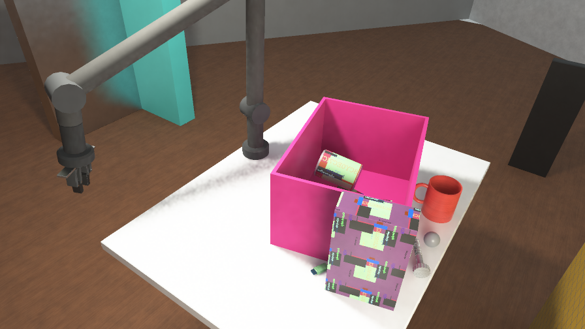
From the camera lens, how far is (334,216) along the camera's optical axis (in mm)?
767

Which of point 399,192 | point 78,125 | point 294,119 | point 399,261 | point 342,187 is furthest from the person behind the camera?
point 294,119

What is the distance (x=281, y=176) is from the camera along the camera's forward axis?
0.868 m

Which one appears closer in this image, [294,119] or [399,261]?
[399,261]

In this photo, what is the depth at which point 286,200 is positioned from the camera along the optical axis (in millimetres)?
903

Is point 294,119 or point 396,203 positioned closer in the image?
point 396,203

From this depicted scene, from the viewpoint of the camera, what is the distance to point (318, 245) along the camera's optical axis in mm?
947

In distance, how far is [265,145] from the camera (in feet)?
4.251

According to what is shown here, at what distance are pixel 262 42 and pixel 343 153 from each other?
41.4 cm

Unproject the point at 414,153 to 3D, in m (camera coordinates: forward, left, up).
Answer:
(1.167, -0.353, 0.033)

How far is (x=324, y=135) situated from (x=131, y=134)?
1.745m

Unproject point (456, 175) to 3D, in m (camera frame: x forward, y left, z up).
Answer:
(1.261, -0.512, -0.034)

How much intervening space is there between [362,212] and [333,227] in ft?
0.219

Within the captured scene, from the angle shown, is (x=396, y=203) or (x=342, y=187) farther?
(x=342, y=187)

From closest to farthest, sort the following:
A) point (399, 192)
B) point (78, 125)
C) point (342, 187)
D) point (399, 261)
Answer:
point (399, 261) < point (78, 125) < point (342, 187) < point (399, 192)

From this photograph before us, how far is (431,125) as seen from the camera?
2795 mm

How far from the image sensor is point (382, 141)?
3.886 feet

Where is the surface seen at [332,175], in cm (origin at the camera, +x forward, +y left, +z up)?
(102.3, -10.1, -2.7)

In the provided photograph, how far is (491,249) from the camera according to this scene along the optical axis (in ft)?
6.168

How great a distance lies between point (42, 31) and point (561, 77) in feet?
8.823

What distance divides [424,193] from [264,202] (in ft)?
1.541

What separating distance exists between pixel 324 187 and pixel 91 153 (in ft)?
1.830

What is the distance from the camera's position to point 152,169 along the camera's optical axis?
2.284m
